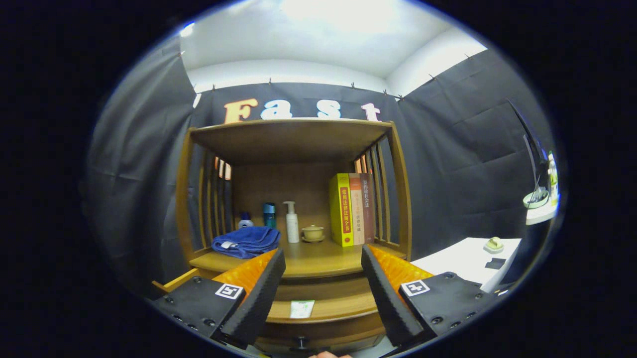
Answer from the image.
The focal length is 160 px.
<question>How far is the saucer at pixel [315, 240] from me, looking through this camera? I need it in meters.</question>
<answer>About 0.690 m.</answer>
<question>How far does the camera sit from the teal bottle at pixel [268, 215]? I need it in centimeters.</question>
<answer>The camera is 75.8 cm from the teal bottle at pixel [268, 215].</answer>
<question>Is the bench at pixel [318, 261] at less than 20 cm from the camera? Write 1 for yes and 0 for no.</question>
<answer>0</answer>
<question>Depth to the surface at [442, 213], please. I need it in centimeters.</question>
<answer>The surface at [442, 213] sits about 115.1 cm away.</answer>
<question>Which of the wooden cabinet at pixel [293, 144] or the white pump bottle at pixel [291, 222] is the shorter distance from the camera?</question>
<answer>That would be the wooden cabinet.</answer>
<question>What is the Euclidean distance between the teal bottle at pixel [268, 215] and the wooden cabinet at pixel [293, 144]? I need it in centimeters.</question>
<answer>It comes to 41.4 cm.</answer>
